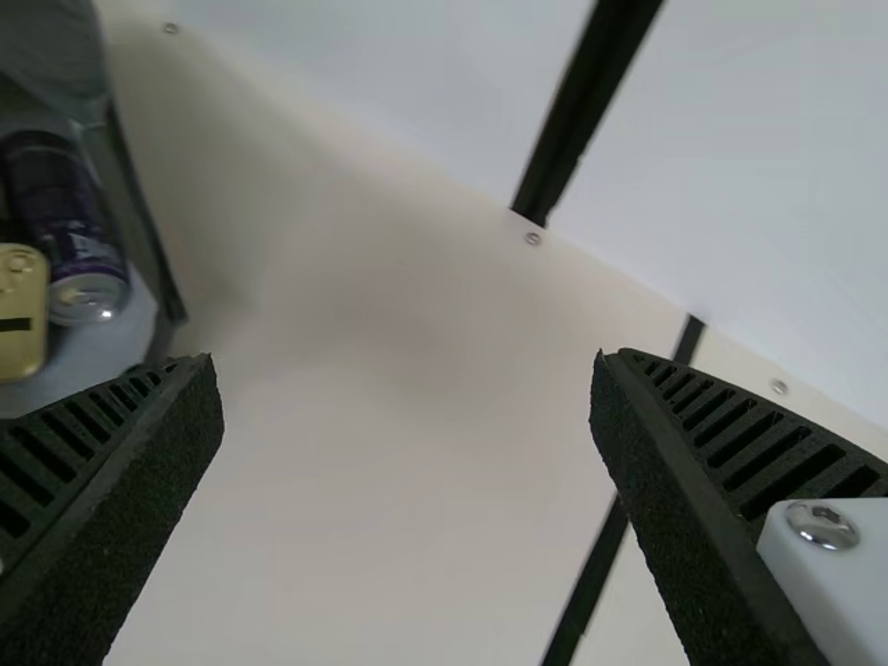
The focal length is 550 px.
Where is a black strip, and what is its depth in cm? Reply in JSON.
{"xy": [618, 27], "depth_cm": 35.7}
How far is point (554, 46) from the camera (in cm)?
38.8
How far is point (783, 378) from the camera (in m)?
0.489
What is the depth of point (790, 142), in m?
0.353
